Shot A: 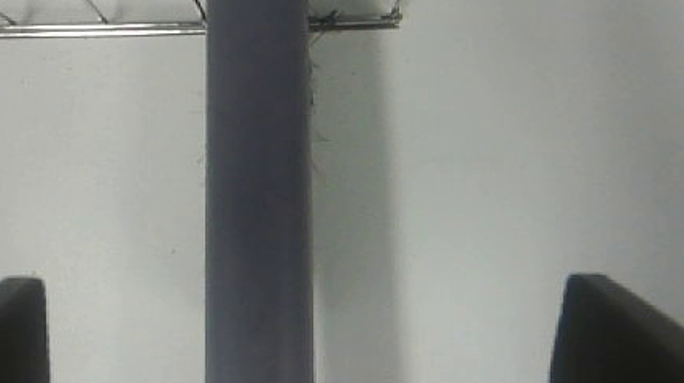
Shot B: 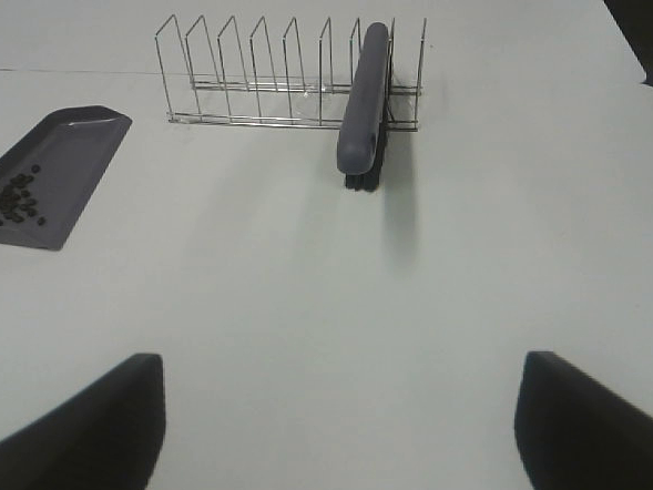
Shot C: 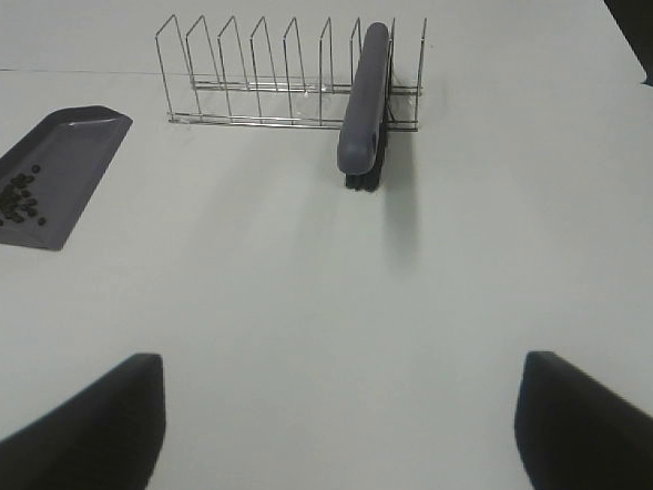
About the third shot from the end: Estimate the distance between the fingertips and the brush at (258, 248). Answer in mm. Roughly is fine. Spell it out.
eighty-seven millimetres
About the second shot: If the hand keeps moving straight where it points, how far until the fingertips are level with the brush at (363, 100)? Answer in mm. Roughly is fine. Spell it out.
three hundred sixty-seven millimetres
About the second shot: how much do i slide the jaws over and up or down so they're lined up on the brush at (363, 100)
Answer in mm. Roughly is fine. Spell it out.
right by twenty-six millimetres; up by twenty-two millimetres
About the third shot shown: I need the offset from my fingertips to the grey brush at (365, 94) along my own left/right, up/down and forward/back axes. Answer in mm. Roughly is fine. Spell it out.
right by twenty-nine millimetres; up by twenty-five millimetres; forward by three hundred eighty-one millimetres
